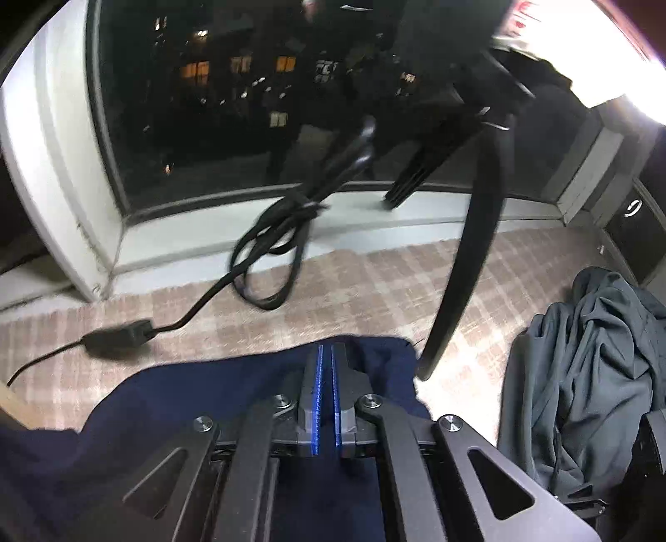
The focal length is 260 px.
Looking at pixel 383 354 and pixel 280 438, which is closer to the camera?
pixel 280 438

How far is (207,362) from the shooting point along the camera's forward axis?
131 mm

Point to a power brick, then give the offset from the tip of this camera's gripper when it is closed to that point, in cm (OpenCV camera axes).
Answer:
[120,333], offset (-11.5, -0.5, -2.7)

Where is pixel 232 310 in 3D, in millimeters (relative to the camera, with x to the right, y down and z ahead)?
(-68, 22, 168)

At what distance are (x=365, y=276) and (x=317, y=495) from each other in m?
0.160

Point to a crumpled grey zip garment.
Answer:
(591,375)

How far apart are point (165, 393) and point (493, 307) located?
27.6 cm

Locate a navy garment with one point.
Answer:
[187,417]

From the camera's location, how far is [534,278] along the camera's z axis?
0.255 metres

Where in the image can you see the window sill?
(375, 217)

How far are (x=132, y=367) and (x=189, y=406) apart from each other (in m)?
0.063

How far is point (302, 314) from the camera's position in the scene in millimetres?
175

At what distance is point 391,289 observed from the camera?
20.2 cm

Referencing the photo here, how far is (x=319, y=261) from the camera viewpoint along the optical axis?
0.204 metres

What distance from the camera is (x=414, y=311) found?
0.636ft

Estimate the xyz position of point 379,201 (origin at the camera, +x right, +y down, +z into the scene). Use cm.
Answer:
(5.1, -7.9, 25.2)

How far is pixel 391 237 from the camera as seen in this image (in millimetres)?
236

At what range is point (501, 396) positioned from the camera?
160mm

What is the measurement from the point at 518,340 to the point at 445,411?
105 mm

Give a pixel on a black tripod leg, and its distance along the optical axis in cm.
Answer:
(470, 258), 10.2 cm

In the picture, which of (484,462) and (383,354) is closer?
(484,462)

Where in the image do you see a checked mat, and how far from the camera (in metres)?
(354, 292), 0.194 metres
